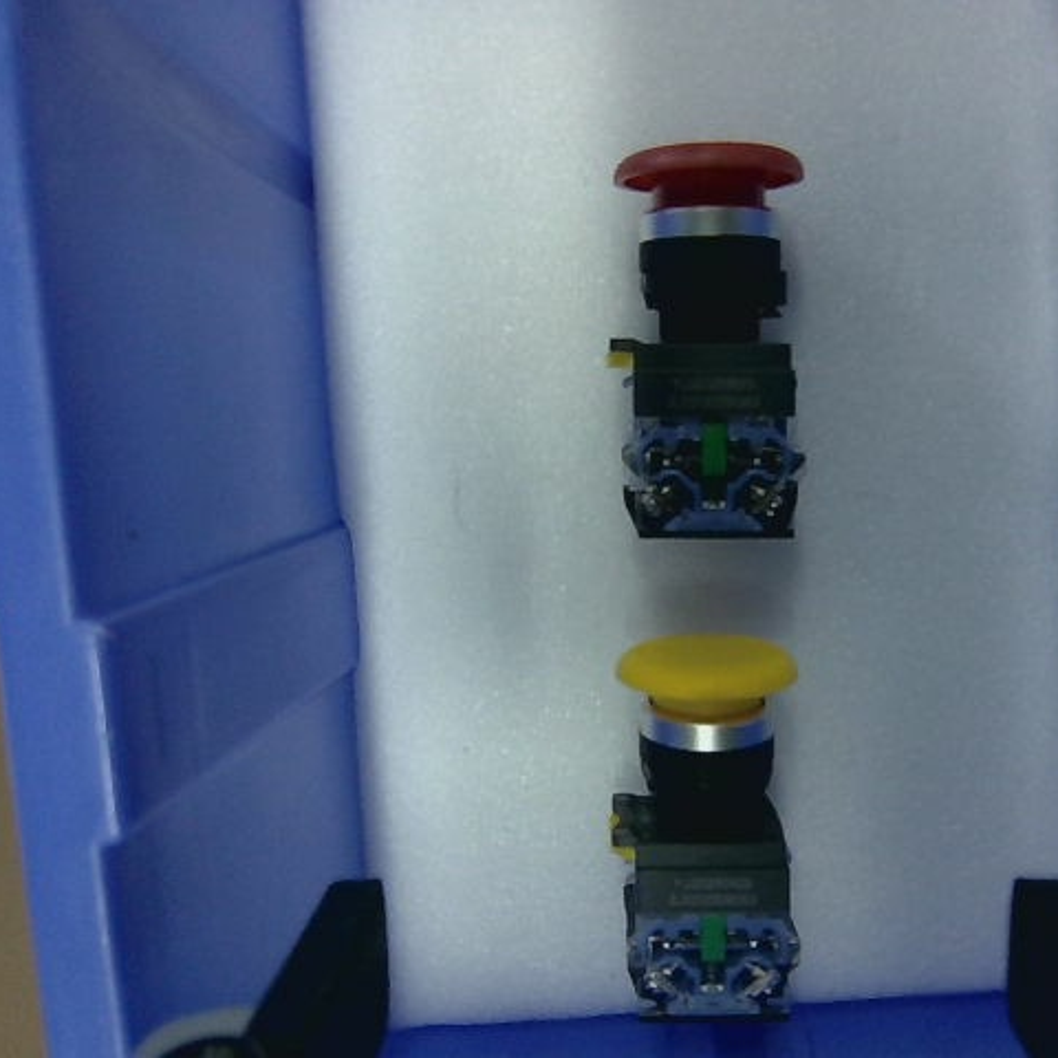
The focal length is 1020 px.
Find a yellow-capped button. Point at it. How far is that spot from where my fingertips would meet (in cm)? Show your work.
Where the fingertips would meet: pixel (706, 899), depth ≈ 16.0 cm
Yellow-capped button: pixel (697, 677), depth ≈ 20.9 cm
Ahead = object depth - fingertip depth = 20.9 - 16.0 = 4.9 cm
Right of the fingertips ≈ 0.2 cm
Down from the fingertips ≈ -2.8 cm
Distance = sqrt(ahead^2 + right^2 + down^2) = sqrt(4.9^2 + 0.2^2 + (-2.8)^2) = 5.6 cm
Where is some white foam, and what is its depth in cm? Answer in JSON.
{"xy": [477, 122], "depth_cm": 22.8}
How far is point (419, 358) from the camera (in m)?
0.233
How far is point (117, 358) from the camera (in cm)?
14.6
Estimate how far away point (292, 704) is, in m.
0.200
